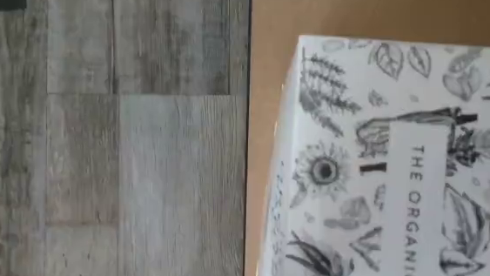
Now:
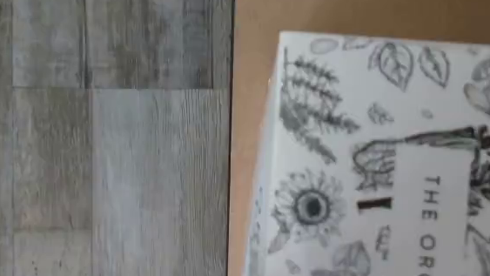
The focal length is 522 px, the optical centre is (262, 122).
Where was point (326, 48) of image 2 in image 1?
[335, 47]
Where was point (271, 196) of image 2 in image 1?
[292, 163]
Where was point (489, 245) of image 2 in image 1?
[463, 199]
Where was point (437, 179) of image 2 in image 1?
[422, 148]
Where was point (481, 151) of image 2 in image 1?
[456, 126]
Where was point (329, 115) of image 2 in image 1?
[337, 99]
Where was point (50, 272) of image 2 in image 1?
[79, 264]
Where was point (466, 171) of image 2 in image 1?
[444, 142]
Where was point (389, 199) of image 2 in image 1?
[384, 164]
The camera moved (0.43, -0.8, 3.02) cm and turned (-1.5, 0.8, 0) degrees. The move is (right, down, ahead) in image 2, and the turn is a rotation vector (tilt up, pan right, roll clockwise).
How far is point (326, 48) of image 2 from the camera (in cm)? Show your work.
In image 1: (335, 47)
Lens distortion: small
With the camera's turn undone = (335, 47) rotated by (1.5, -0.8, 0) degrees = (328, 33)
Shift in y = 33 − 48 = -15 px
Pixels from centre = 33 − 122 = -89 px
Depth = (focal length × move down − pixels from centre × move ahead) / shift = (522 × (-0.8) − (-89) × 3.02) / (-15) = (-417.6 − (-268.78)) / (-15) = -148.82 / (-15) = 9.9 cm
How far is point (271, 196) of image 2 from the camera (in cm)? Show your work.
In image 1: (292, 163)
Lens distortion: small
With the camera's turn undone = (292, 163) rotated by (1.5, -0.8, 0) degrees = (285, 149)
Shift in y = 149 − 196 = -47 px
Pixels from centre = 149 − 122 = 27 px
Depth = (focal length × move down − pixels from centre × move ahead) / shift = (522 × (-0.8) − 27 × 3.02) / (-47) = (-417.6 − 81.54) / (-47) = -499.14 / (-47) = 10.6 cm
